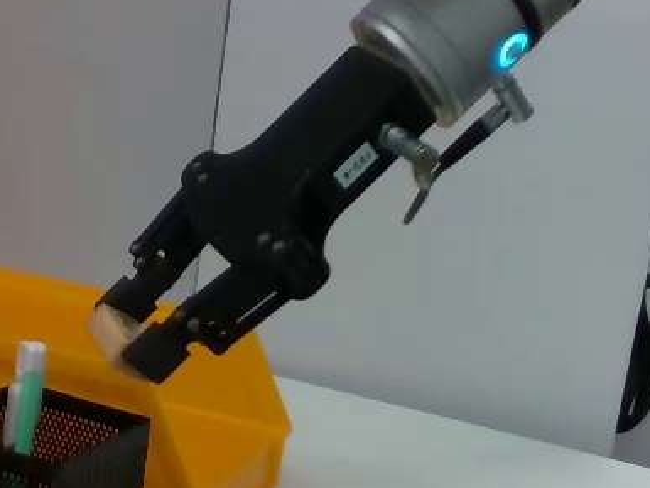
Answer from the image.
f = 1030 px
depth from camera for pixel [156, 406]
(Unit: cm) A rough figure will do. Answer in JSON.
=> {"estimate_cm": 48}
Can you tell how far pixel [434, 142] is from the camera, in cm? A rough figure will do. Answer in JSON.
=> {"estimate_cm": 89}
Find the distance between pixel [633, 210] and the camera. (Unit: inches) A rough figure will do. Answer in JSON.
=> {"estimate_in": 34}
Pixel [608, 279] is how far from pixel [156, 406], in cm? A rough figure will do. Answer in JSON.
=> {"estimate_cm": 50}
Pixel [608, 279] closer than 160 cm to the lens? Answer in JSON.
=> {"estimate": true}
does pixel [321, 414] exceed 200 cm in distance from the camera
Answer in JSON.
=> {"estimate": false}
